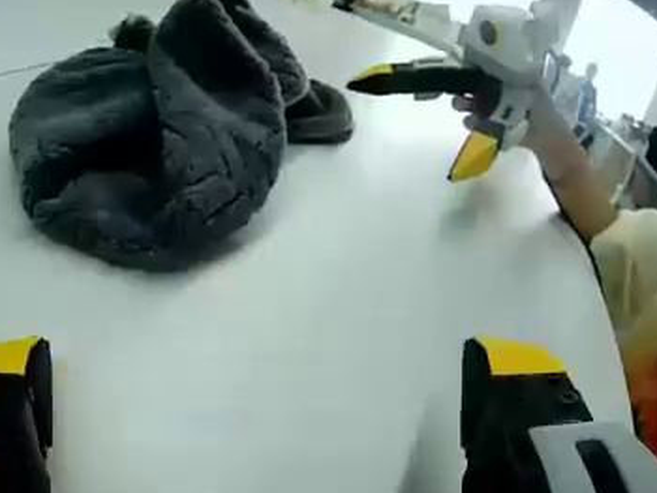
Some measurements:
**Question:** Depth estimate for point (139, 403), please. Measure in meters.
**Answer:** 0.120 meters

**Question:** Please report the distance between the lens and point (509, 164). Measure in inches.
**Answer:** 20.3 inches

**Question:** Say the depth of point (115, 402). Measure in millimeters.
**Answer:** 116 millimeters

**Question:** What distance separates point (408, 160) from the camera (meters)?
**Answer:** 0.376 meters

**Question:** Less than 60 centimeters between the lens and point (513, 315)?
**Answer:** yes

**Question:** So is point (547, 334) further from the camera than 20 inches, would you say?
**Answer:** no

